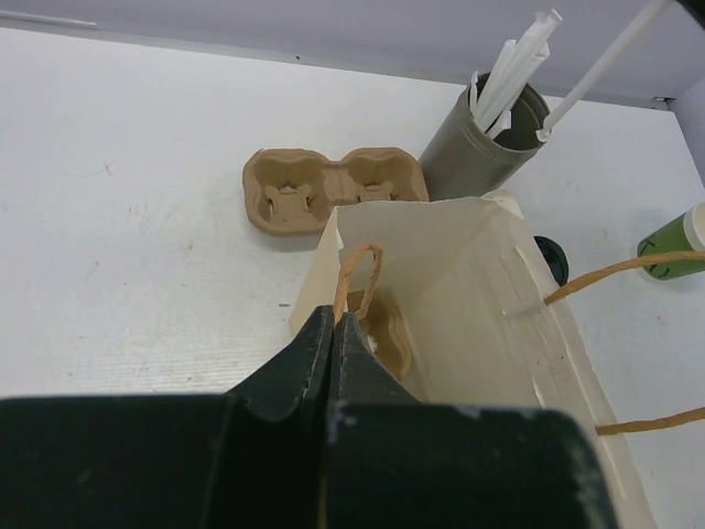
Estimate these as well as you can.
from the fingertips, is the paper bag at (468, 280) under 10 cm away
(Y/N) N
